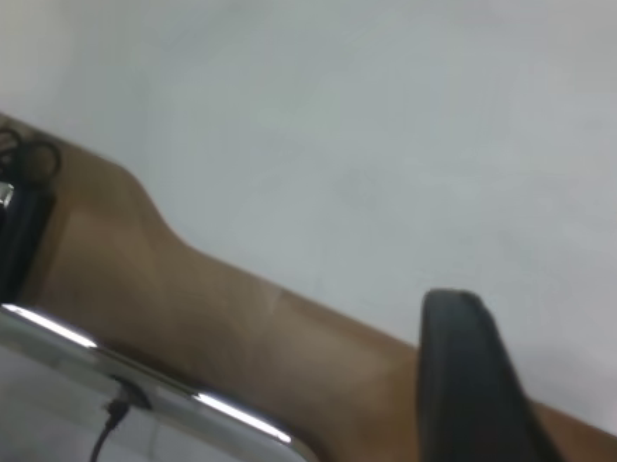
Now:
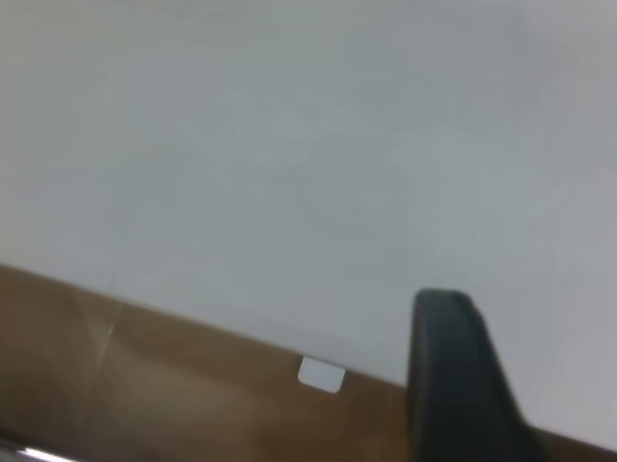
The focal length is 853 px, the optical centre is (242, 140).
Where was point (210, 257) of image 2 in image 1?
[411, 276]
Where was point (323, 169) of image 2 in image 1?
[533, 201]
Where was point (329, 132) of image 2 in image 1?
[542, 165]
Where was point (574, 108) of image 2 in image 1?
out of view
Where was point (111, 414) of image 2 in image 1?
[277, 370]
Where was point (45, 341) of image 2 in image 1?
[220, 293]
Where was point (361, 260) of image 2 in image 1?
[565, 297]
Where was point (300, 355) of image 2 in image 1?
hidden
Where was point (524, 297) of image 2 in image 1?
out of view
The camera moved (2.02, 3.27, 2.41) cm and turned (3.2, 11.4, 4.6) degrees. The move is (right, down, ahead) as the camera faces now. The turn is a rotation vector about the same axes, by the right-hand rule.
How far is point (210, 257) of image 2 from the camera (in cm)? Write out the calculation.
Match in image 1: (411, 276)
Lens distortion: small
Without the rotation = (411, 276) rotated by (-3.2, -11.4, -4.6) degrees = (252, 315)
Parallax in y = 315 - 257 = 58 px
Pixels from centre = 315 - 140 = 175 px
Depth = (focal length · move down - pixels from centre · move ahead) / parallax = (853 · 3.27 - 175 · 2.41) / 58 = (2789.31 - 421.75) / 58 = 2367.56 / 58 = 40.8 cm
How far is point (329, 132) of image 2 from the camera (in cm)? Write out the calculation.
Match in image 1: (542, 165)
Lens distortion: small
Without the rotation = (542, 165) rotated by (-3.2, -11.4, -4.6) degrees = (365, 194)
Parallax in y = 194 - 132 = 62 px
Pixels from centre = 194 - 140 = 54 px
Depth = (focal length · move down - pixels from centre · move ahead) / parallax = (853 · 3.27 - 54 · 2.41) / 62 = (2789.31 - 130.14) / 62 = 2659.17 / 62 = 42.9 cm
